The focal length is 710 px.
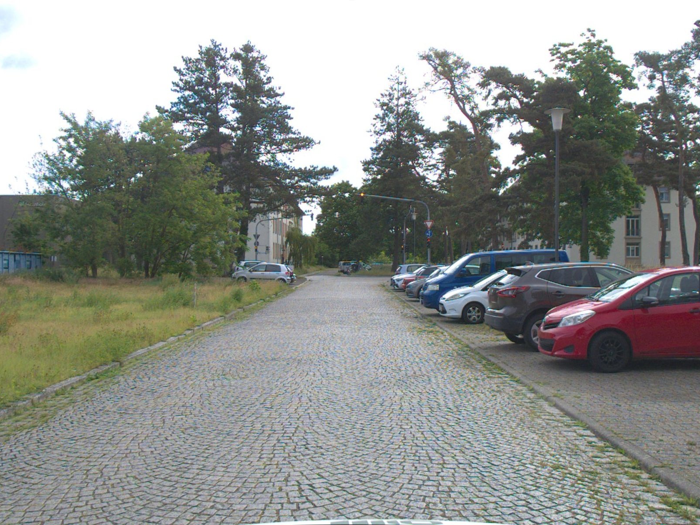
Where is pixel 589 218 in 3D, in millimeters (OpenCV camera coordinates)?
(18732, -3286, 55341)

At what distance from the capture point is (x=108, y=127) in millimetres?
42696

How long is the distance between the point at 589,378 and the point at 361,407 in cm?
412

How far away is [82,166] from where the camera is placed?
43.3 metres

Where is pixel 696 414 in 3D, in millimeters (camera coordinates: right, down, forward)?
(3706, 1545, 7570)

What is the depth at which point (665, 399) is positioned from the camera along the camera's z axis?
835 centimetres

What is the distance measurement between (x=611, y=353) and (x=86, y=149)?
38.7 m

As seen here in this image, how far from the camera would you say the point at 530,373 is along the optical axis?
1038 cm

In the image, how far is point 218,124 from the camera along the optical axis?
6173cm

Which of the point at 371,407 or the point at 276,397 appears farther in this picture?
the point at 276,397

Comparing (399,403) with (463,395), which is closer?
(399,403)

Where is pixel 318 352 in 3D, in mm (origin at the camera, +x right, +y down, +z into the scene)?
(-552, 1503, 12315)

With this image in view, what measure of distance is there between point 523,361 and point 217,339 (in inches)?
265

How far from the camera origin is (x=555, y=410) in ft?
26.3

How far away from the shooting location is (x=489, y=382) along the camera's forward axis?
986cm

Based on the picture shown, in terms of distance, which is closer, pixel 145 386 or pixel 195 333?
pixel 145 386

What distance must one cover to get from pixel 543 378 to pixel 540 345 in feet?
5.67

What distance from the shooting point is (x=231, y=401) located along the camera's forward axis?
26.5ft

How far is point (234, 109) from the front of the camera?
212ft

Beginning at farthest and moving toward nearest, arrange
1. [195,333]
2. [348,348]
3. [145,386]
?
1. [195,333]
2. [348,348]
3. [145,386]

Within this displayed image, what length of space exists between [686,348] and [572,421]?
4.08 meters

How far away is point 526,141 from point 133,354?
119 ft

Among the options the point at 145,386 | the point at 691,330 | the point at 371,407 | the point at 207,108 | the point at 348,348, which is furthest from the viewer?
the point at 207,108
